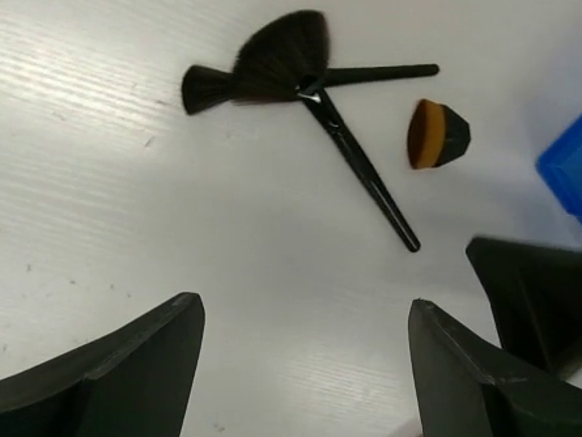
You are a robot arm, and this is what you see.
Between the surface at (49, 380) and the surface at (315, 153), the one more in the foreground is the surface at (49, 380).
Between the surface at (71, 335) and the surface at (480, 401), the one more in the foreground is the surface at (480, 401).
Between the surface at (183, 393) and the surface at (526, 81), the one more in the foreground is the surface at (183, 393).
The segment joining the surface at (526, 81) and the surface at (259, 96) has a length of 7.9 inches.
The surface at (259, 96) lies at roughly 13.0 inches from the camera.
The straight-line distance between the surface at (315, 153) and the surface at (49, 380) is 11.2 inches.
